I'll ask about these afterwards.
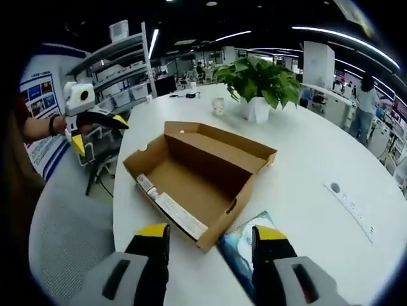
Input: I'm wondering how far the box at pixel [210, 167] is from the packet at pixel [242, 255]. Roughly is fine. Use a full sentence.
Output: The vector from the packet at pixel [242, 255] to the box at pixel [210, 167] has a length of 0.21 m.
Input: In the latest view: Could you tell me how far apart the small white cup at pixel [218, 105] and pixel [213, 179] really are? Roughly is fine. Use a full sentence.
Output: The 3D distance between the small white cup at pixel [218, 105] and pixel [213, 179] comes to 0.45 m.
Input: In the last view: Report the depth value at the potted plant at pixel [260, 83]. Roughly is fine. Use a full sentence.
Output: The potted plant at pixel [260, 83] appears at a camera distance of 0.43 m.
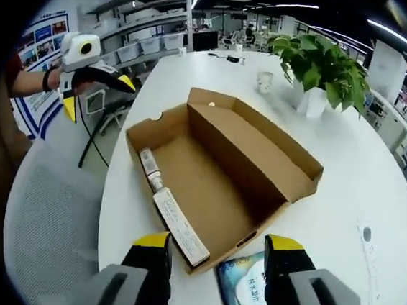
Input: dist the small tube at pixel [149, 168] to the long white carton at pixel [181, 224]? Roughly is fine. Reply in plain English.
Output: Straight-line distance, the small tube at pixel [149, 168] to the long white carton at pixel [181, 224]: 0.15 m.
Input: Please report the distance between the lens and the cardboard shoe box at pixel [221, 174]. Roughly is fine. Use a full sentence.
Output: The cardboard shoe box at pixel [221, 174] is at a depth of 0.30 m.
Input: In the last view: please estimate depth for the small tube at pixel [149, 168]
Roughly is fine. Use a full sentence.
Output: The distance between the lens and the small tube at pixel [149, 168] is 0.29 m.
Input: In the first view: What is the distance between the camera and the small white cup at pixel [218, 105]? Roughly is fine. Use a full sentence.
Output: The z-distance from the camera to the small white cup at pixel [218, 105] is 0.63 m.
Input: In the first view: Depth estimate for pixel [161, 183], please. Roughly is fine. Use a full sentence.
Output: The distance between the lens and pixel [161, 183] is 0.35 m.
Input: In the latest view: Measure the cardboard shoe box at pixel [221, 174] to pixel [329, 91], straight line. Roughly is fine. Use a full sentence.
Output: The cardboard shoe box at pixel [221, 174] and pixel [329, 91] sit about 0.37 m from each other.
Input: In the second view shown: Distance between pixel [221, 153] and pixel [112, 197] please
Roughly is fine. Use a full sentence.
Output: A straight line from pixel [221, 153] to pixel [112, 197] would be 0.26 m long.
